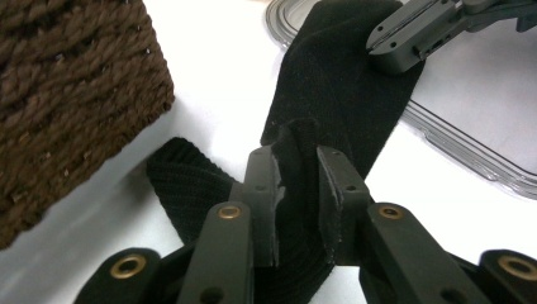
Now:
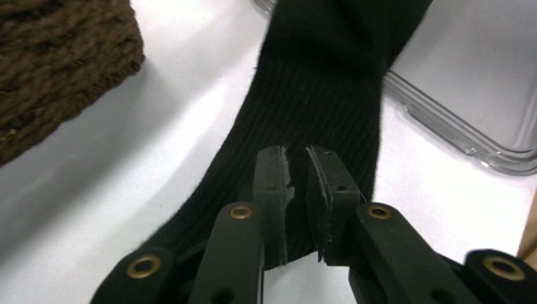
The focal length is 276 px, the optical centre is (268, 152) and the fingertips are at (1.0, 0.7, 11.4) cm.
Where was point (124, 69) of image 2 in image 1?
[157, 110]
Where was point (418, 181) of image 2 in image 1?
[435, 200]
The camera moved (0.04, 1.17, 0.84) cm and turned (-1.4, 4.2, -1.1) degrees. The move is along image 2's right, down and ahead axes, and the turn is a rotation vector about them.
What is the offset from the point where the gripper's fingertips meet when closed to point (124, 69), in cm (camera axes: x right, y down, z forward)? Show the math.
Same point in image 1: (157, 110)
Lens distortion: small
Corrected for the turn = (157, 110) rotated by (1.4, -4.2, 1.1) degrees = (133, 99)
Disparity in y = 99 − 69 = 30 px
Pixels from centre = 99 − 152 = -53 px
Depth = (focal length × move down − pixels from centre × move ahead) ÷ disparity = (276 × 1.17 − (-53) × 0.84) ÷ 30 = (322.92 − (-44.52)) ÷ 30 = 367.44 ÷ 30 = 12.2 cm
Right of the camera = (x − centre x) × depth ÷ focal length = (124 − 268) × 12.2 ÷ 276 = -6.4 cm
Down from the camera = (y − centre y) × depth ÷ focal length = (69 − 152) × 12.2 ÷ 276 = -3.7 cm
Offset = (right, down, depth) − fingertips = (-6.4, -3.7, 12.2) − (1.0, 0.7, 11.4) = (-7.4, -4.4, 0.8) cm
Between the fingers? no
